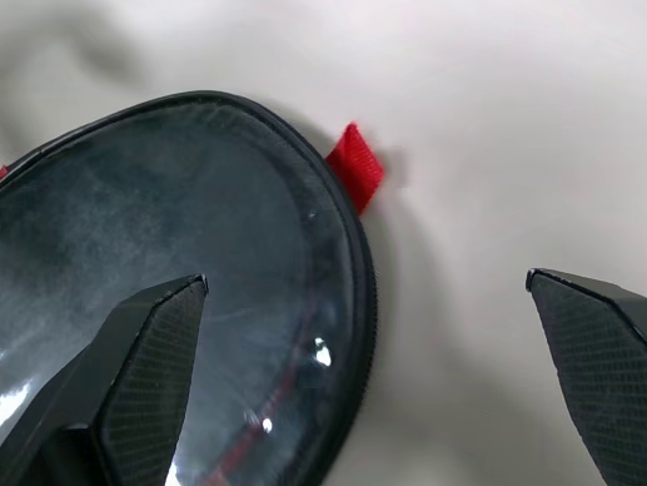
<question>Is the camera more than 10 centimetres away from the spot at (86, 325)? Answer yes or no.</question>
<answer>Yes.</answer>
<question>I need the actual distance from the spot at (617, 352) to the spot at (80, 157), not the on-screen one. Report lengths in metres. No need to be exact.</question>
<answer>0.21</answer>
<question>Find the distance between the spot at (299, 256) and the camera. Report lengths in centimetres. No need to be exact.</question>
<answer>16</answer>
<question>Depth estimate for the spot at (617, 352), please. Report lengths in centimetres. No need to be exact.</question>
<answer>7</answer>
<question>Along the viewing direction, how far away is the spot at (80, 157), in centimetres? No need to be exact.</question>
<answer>21</answer>
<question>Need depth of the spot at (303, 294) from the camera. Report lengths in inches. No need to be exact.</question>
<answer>6</answer>
